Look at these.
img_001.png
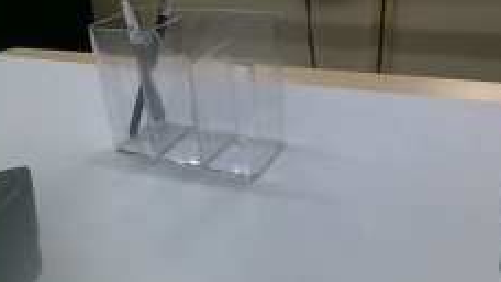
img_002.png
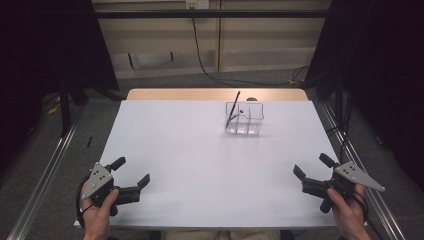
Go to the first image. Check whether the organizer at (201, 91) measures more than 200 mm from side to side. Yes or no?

No

